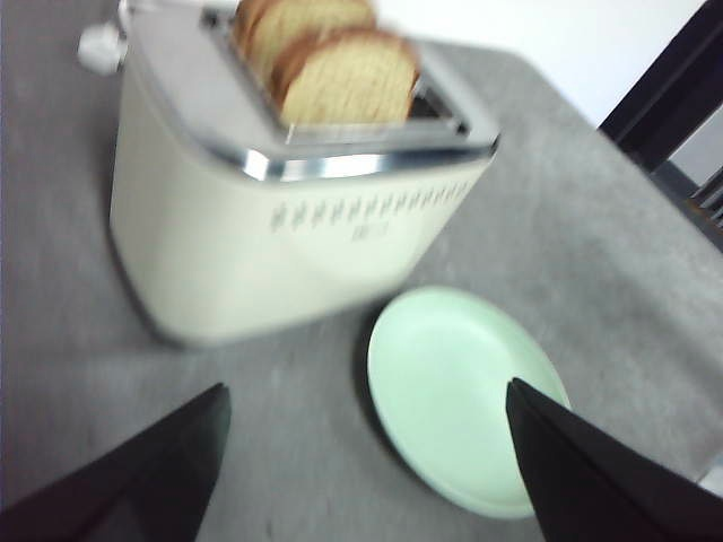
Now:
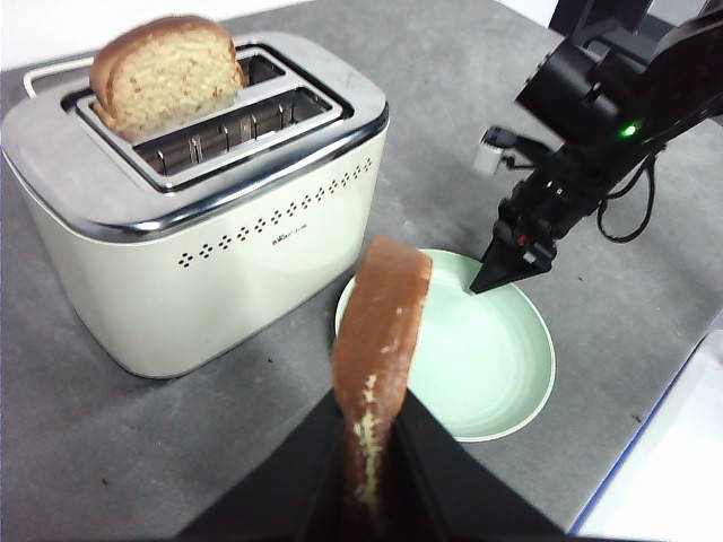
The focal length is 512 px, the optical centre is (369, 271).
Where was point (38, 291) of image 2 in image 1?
[73, 209]
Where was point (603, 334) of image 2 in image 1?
[616, 437]
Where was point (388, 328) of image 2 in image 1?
moved
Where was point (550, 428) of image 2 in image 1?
hidden
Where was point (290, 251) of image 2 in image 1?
[361, 249]
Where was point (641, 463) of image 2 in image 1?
out of view
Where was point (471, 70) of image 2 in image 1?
[531, 149]
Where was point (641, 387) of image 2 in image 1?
hidden
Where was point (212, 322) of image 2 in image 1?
[261, 295]
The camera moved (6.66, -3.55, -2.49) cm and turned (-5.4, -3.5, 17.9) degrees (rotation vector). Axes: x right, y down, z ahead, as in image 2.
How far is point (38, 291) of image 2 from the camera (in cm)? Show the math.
In image 1: (73, 209)
Lens distortion: small
Without the rotation = (73, 209) rotated by (5.4, 3.5, -17.9) degrees = (99, 251)
Shift in x = 99 - 38 = 61 px
Pixels from centre = 99 - 369 = -270 px
Depth = (focal length * move right - pixels from centre * move ahead) / shift = (512 * 6.66 - (-270) * (-2.49)) / 61 = (3409.92 - 672.3) / 61 = 2737.62 / 61 = 44.9 cm
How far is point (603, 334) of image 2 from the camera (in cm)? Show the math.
In image 1: (616, 437)
Lens distortion: small
Without the rotation = (616, 437) rotated by (5.4, 3.5, -17.9) degrees = (683, 301)
Shift in x = 683 - 603 = 80 px
Pixels from centre = 683 - 369 = 314 px
Depth = (focal length * move right - pixels from centre * move ahead) / shift = (512 * 6.66 - 314 * (-2.49)) / 80 = (3409.92 - (-781.86)) / 80 = 4191.78 / 80 = 52.4 cm
